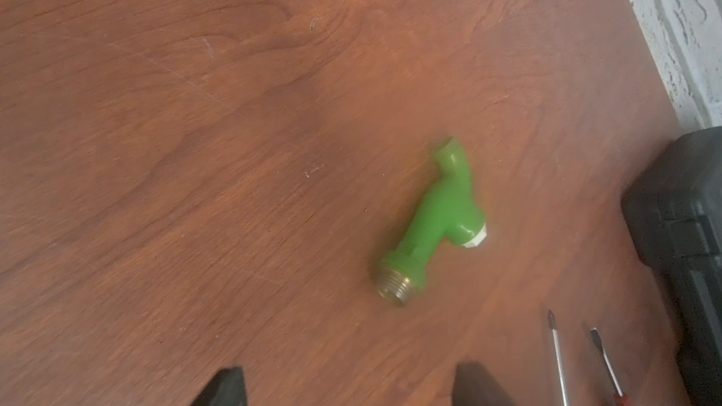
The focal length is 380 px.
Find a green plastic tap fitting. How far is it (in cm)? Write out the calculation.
Position in the image: (449, 217)
Edges: (404, 305), (470, 173)
Span in the image = sqrt((470 - 404)**2 + (305 - 173)**2) = 148 px
Actual span ~ 9.0 cm
Distance from the camera = focal length * actual span / span in the image = 380 * 9.0 / 148 = 23.1 cm
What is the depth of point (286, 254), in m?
0.196
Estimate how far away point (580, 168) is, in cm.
34.9
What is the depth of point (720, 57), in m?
0.452
